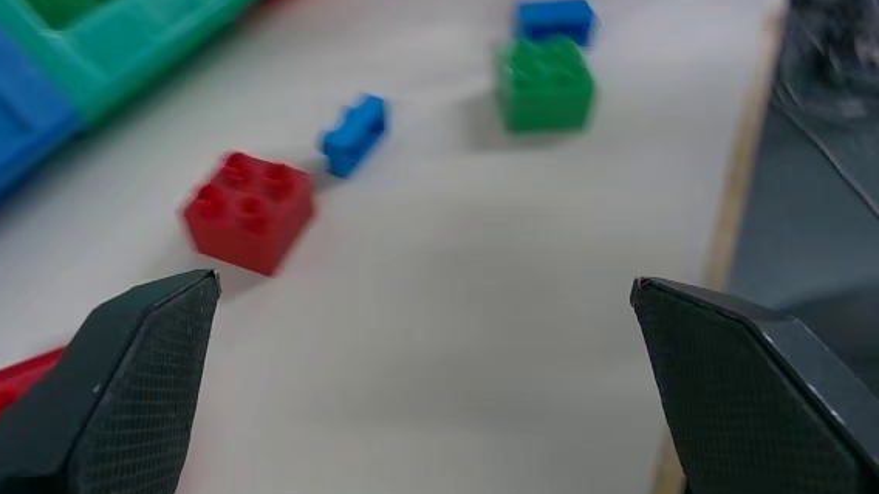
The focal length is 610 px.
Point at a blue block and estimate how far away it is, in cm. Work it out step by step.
Position in the image: (355, 138)
Endpoints: (340, 122), (372, 150)
Apparent size = sqrt((372 - 340)^2 + (150 - 122)^2) = 43 px
Physical size ≈ 1.5 cm
Depth = focal length * physical size / apparent size = 610 * 1.5 / 43 = 21.3 cm
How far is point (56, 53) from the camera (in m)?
0.210
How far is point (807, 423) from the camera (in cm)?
6.3
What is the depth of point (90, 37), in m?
0.220
